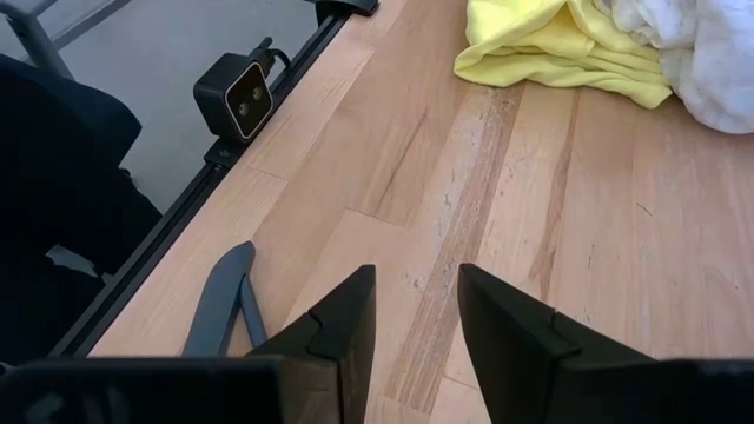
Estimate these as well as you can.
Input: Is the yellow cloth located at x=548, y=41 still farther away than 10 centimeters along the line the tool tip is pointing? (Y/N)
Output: Y
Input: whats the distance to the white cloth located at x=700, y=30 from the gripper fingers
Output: Close to 318 millimeters.
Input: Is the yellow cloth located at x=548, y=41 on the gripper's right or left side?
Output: Hmm, right.
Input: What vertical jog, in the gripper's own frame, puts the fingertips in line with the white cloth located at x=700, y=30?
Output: The up/down offset of the white cloth located at x=700, y=30 from the tool axis, in the gripper's own frame, is 85 millimeters up.
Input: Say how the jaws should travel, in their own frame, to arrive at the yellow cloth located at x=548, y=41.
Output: It's 130 millimeters to the right, 80 millimeters up and 249 millimeters forward in the gripper's frame.
